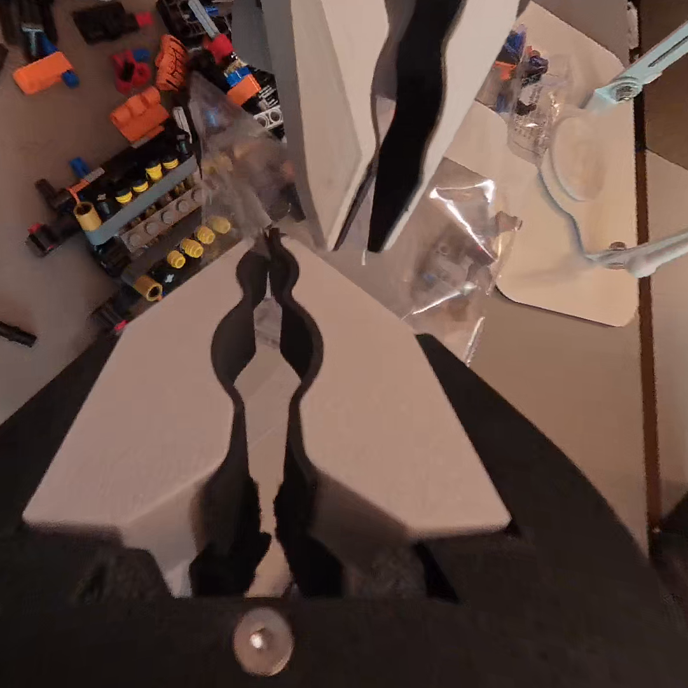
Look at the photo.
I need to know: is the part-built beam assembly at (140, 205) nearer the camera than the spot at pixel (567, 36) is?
yes
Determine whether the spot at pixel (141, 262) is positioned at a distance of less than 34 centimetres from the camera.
yes
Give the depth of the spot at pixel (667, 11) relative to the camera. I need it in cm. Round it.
50 centimetres
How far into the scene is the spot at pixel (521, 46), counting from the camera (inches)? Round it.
13 inches
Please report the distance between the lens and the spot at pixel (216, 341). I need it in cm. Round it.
9 centimetres
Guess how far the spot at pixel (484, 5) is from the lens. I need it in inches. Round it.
5 inches
